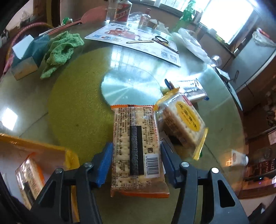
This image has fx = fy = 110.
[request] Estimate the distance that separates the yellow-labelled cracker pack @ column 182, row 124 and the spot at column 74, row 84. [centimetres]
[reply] 19.4 centimetres
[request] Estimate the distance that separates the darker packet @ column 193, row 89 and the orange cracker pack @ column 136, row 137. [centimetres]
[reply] 17.8 centimetres
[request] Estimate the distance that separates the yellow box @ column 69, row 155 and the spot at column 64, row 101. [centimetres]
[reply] 11.1 centimetres
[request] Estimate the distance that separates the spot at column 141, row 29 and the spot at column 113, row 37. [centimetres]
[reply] 18.4 centimetres
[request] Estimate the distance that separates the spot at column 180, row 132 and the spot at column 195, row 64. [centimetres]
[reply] 36.1 centimetres
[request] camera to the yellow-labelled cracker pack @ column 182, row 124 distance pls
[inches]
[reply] 5.0 inches
